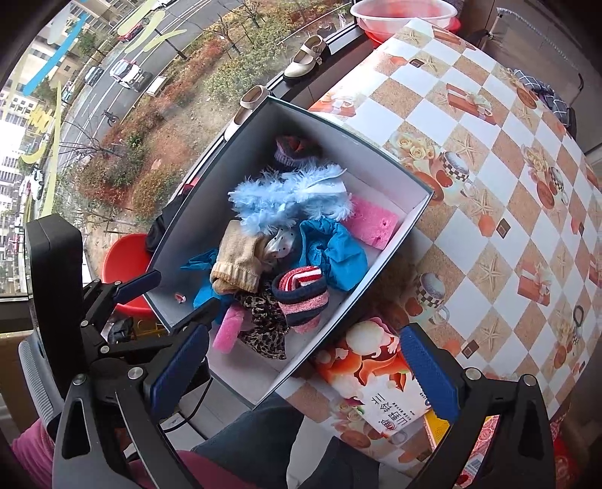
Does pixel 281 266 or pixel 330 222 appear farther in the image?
pixel 281 266

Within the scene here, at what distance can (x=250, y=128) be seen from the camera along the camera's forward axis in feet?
0.743

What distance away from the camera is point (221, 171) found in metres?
0.242

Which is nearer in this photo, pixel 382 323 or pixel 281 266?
pixel 382 323

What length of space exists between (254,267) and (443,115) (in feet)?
1.140

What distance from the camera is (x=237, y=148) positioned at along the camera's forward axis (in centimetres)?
23.6

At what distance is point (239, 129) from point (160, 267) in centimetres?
19.1

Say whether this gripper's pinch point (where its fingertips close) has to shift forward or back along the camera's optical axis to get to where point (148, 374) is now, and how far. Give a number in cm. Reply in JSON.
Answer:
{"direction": "back", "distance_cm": 6.5}

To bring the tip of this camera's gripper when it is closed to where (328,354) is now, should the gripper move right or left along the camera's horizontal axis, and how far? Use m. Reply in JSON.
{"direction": "right", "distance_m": 0.025}

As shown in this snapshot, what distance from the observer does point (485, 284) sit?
24.2 cm

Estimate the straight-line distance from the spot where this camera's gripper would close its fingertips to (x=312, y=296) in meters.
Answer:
0.090

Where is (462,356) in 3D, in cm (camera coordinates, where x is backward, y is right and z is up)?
(-24.5, 22.1, -13.8)

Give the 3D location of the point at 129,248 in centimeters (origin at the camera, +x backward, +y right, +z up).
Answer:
(-52.1, -49.0, 2.4)

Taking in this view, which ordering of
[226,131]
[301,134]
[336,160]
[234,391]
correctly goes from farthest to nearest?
[226,131], [336,160], [301,134], [234,391]

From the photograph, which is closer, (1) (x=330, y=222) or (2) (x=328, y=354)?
(2) (x=328, y=354)

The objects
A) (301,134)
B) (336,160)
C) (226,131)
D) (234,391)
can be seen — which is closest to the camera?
(234,391)

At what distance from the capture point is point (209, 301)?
16.9cm

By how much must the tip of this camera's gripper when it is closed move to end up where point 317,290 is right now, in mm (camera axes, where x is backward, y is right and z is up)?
(-90, 12, 4)

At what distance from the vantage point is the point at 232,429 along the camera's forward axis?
30.7 cm

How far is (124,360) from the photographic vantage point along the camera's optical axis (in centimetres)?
10.1

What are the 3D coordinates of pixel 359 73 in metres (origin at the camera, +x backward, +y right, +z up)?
(-0.286, 0.092, 0.304)

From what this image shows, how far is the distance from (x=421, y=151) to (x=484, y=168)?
0.341ft

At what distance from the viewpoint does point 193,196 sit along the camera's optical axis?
0.230 m

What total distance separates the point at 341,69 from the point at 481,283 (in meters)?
1.014

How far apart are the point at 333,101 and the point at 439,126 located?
0.164 m

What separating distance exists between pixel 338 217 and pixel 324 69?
851 mm

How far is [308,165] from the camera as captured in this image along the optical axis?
0.816ft
